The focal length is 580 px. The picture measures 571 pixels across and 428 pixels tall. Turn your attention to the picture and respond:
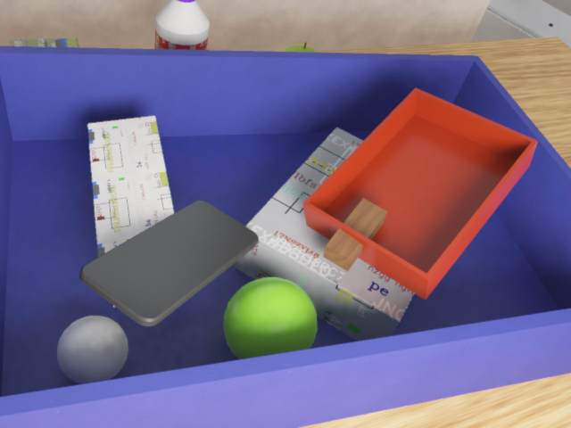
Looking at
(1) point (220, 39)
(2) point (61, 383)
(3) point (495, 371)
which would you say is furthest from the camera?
(1) point (220, 39)

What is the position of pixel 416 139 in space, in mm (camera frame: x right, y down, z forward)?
(142, -81, 626)

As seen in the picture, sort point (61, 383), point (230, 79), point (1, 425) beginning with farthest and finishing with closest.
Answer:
point (230, 79) > point (61, 383) > point (1, 425)

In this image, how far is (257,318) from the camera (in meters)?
0.479

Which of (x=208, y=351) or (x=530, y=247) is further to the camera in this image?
(x=530, y=247)

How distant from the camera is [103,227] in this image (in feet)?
1.679

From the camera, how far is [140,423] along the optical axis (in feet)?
1.346

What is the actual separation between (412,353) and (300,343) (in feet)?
0.315

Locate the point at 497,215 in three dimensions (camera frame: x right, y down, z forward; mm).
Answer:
(273, 2, 742)

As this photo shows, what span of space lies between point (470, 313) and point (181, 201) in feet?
1.124

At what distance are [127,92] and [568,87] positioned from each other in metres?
0.774

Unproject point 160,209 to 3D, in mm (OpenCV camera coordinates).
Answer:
(-115, -4, 530)

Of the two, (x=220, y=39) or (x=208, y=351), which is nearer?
(x=208, y=351)

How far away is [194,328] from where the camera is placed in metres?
0.547

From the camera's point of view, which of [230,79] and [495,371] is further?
[230,79]

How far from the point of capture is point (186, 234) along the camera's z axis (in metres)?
0.507

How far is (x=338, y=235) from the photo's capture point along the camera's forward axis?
529 mm

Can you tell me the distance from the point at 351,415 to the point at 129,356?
0.206 m

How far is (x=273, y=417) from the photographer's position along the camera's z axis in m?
0.470

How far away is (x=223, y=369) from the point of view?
397mm

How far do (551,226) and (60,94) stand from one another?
22.53 inches

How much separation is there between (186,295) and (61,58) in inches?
12.53

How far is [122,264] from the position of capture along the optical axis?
45.4 cm
